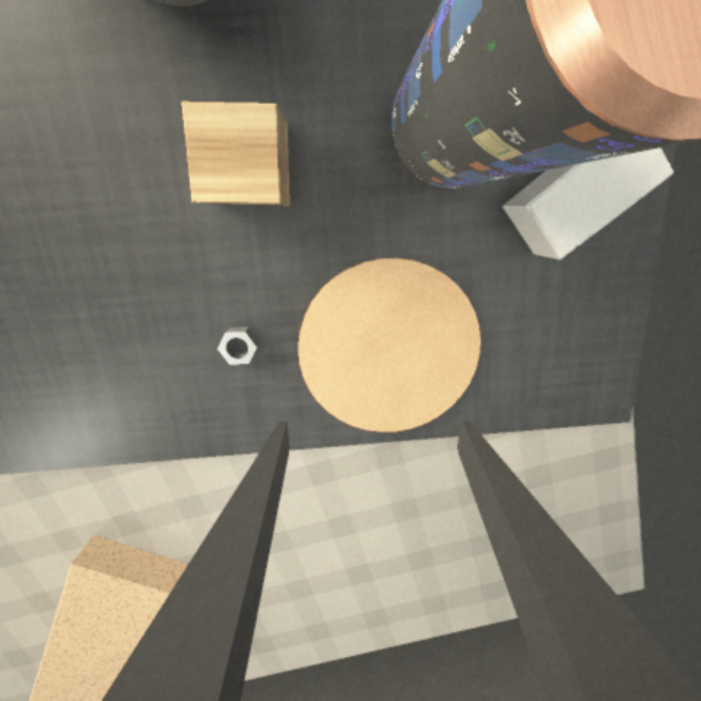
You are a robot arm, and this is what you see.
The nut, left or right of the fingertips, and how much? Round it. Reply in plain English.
Just about 0.07 metres to the left.

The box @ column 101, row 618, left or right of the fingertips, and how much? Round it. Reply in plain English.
Just about 0.15 metres to the left.

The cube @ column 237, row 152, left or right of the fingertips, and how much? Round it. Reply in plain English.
Just about 0.05 metres to the left.

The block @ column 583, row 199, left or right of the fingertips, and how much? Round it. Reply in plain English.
Just about 0.08 metres to the right.

